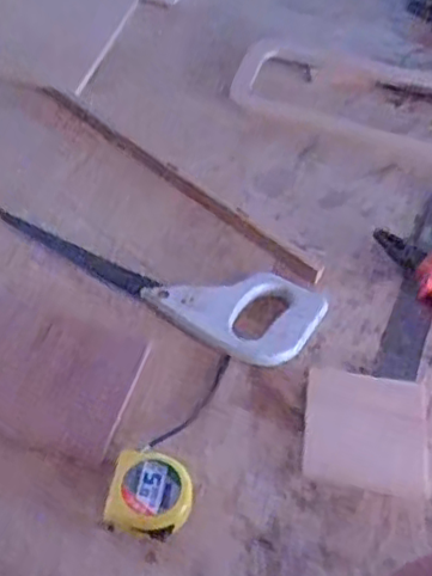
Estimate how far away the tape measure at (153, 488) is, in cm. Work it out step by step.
Opposite edges: (108, 487), (193, 504)
Real size ≈ 7.0 cm
Size in pixels = √((193 - 108)² + (504 - 487)²) = 87 px
Focal length ≈ 740 px
Distance = focal length · real size / size in pixels = 740 · 7.0 / 87 = 59.5 cm
